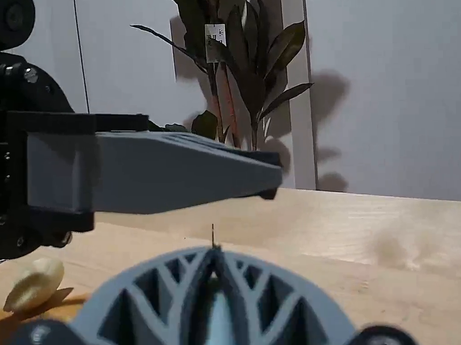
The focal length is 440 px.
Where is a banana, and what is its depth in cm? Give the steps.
Pixel: (37, 283)
Endpoints: (17, 314), (55, 258)
Size in pixels = √((55 − 17)² + (314 − 258)²) = 68 px
Actual size ≈ 4.1 cm
Distance from the camera = focal length × actual size / size in pixels = 440 × 4.1 / 68 = 26.5 cm
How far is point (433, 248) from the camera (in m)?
0.326
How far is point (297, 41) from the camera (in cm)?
139.6
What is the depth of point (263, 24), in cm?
148.6
